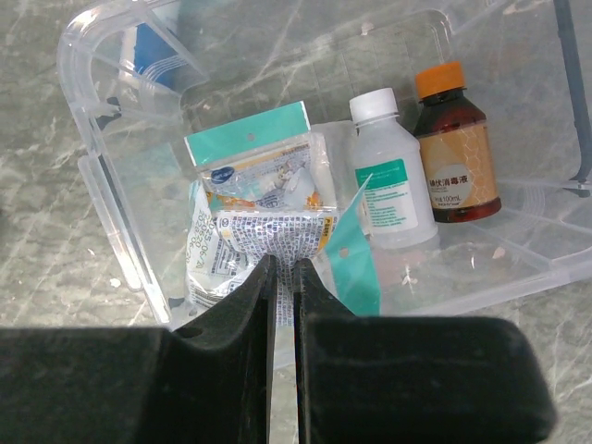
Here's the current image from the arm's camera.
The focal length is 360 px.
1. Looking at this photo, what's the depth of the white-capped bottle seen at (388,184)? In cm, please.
~22cm
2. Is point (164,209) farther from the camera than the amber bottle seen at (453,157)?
yep
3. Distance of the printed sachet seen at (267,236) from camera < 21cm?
yep
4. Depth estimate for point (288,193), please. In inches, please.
~9in
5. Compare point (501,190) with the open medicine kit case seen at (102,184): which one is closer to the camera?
the open medicine kit case seen at (102,184)
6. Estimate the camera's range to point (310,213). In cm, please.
~14cm
